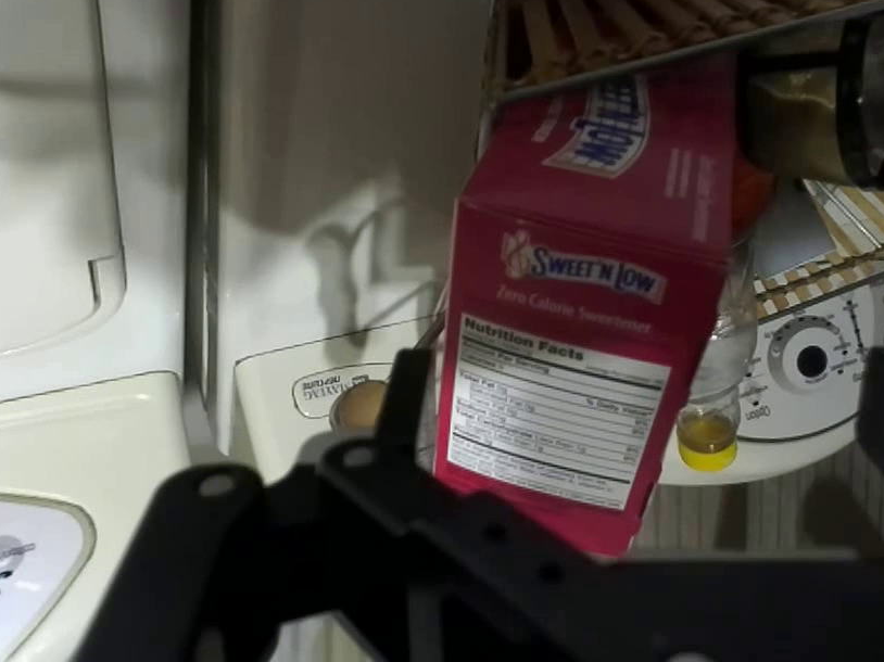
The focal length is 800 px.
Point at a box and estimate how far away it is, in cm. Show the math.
Pixel: (590, 224)
Edges: (450, 286), (715, 310)
Span in the image = sqrt((715 - 450)**2 + (310 - 286)**2) = 266 px
Actual span ~ 6.6 cm
Distance from the camera = focal length * actual span / span in the image = 800 * 6.6 / 266 = 19.8 cm
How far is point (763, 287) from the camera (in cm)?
47.9
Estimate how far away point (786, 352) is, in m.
0.62
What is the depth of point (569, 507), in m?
0.23
